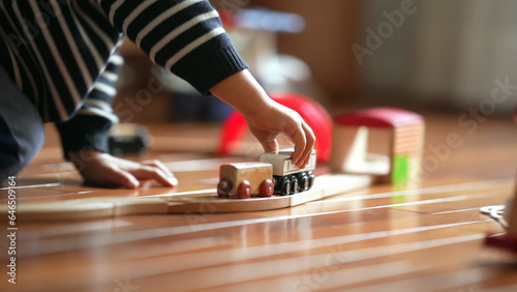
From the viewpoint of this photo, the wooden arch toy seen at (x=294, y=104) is 1.559 meters away.
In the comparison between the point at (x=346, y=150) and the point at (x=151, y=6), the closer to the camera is the point at (x=151, y=6).
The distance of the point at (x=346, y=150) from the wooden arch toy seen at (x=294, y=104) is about 0.167 meters.
